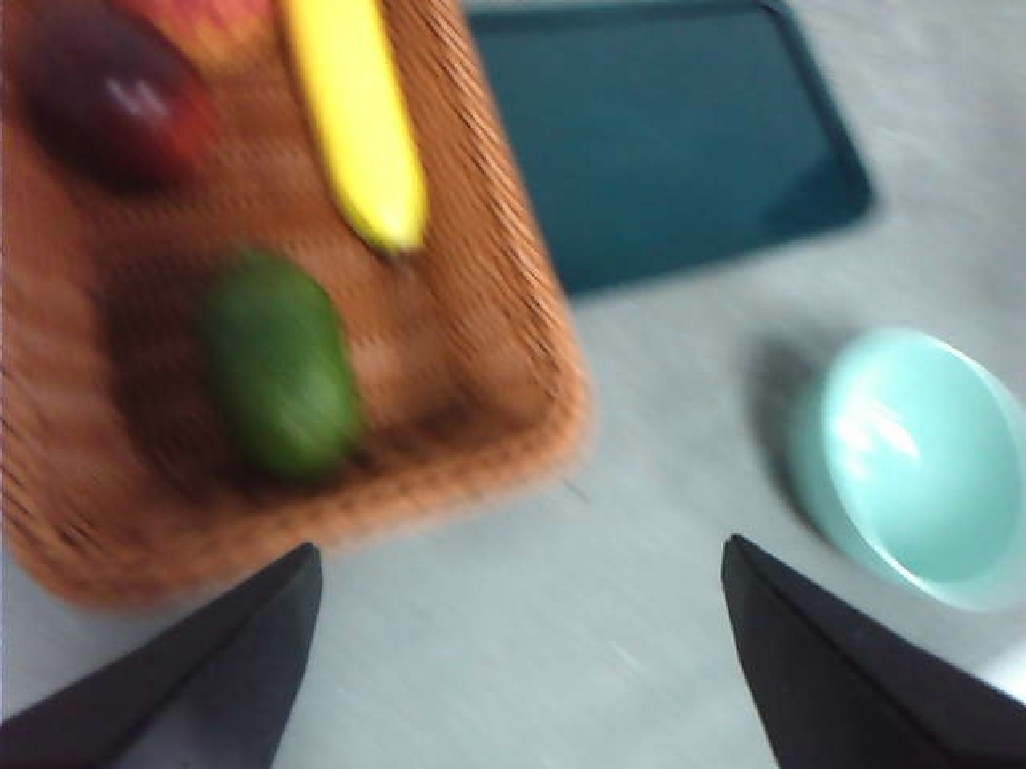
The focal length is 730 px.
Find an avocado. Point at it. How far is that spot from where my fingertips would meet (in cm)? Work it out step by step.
Where the fingertips would meet: at (530, 560), depth ≈ 12.3 cm
Avocado: at (281, 366), depth ≈ 25.3 cm
Forward = object depth - fingertip depth = 25.3 - 12.3 = 13.0 cm
Right of the fingertips ≈ -8.6 cm
Down from the fingertips ≈ -3.6 cm
Distance = √(forward² + right² + down²) = √(13.0² + (-8.6)² + (-3.6)²) = 16.0 cm
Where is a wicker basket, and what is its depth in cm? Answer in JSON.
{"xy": [499, 289], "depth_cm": 30.5}
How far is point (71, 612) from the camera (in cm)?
26.4
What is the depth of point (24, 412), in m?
0.224
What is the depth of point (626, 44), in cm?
41.7
